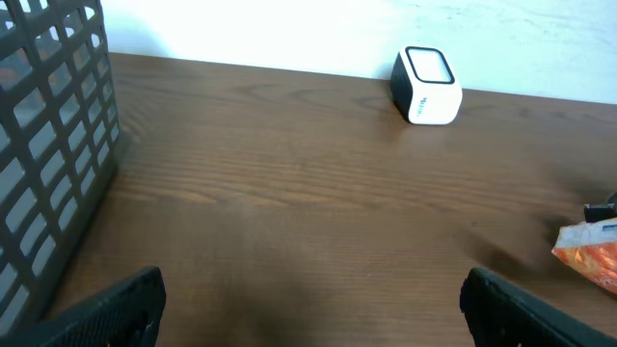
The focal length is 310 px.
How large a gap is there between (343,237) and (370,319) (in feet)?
0.272

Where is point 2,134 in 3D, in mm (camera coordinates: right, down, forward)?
(-159, -21, 160)

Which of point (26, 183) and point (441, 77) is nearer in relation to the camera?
point (26, 183)

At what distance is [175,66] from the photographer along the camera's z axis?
1.719 ft

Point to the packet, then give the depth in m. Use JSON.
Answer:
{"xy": [590, 253], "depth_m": 0.254}

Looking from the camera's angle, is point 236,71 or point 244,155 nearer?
point 244,155

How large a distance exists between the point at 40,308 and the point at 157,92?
32.7 centimetres

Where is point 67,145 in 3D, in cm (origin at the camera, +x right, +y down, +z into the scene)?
(-17.7, -2.1, 22.5)

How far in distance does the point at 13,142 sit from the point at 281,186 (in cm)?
23.2

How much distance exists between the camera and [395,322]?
262 mm

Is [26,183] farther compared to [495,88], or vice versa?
[495,88]

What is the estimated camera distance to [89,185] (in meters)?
0.273

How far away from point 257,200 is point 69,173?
0.541 ft

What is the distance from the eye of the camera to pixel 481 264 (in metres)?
0.319

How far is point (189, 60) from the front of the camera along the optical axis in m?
0.546

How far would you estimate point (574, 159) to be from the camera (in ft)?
1.632

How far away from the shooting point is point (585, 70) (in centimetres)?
62.3

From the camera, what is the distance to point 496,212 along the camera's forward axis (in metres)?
0.382
